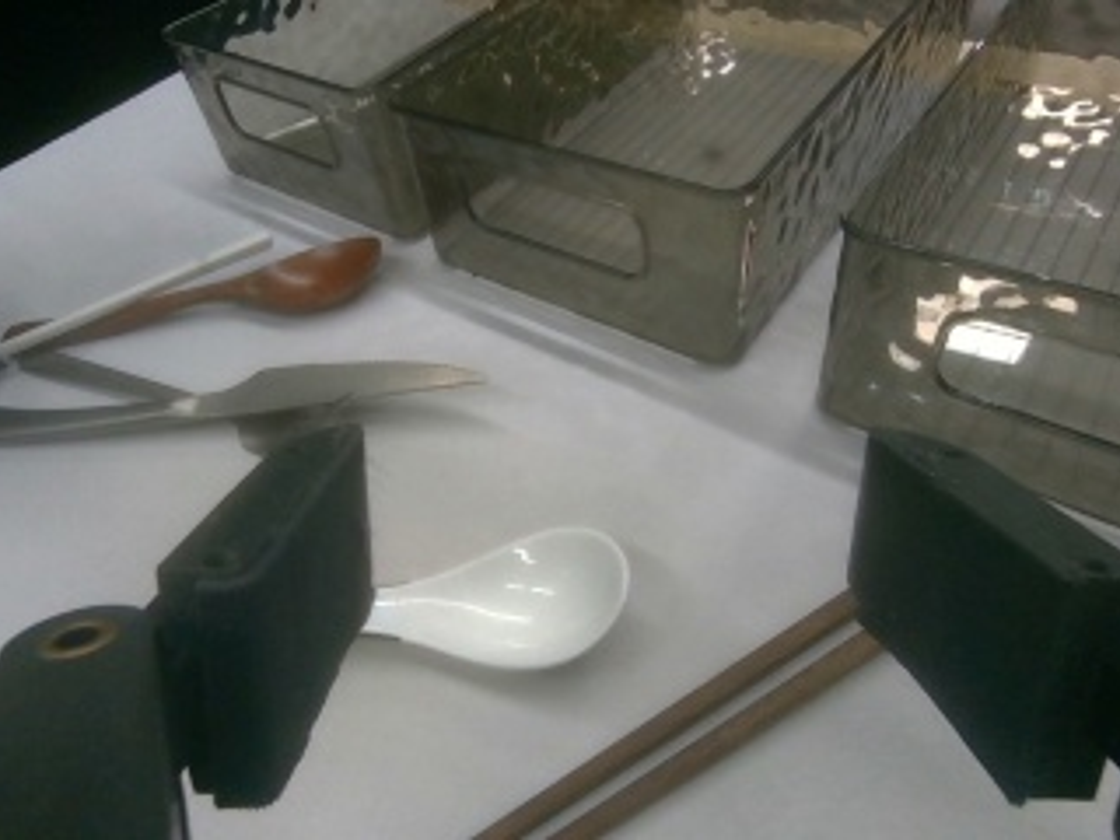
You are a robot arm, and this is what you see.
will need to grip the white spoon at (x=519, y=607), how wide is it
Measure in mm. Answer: Around 34 mm.
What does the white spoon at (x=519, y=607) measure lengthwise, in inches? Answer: Around 2.6 in.
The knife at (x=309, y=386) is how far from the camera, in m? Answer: Around 0.289 m.
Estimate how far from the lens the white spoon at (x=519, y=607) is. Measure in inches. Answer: Around 9.1 in.
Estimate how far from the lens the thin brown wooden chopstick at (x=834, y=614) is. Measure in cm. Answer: Around 21.4 cm.
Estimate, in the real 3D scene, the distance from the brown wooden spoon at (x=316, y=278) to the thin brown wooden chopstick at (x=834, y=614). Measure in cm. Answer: Around 24.3 cm.
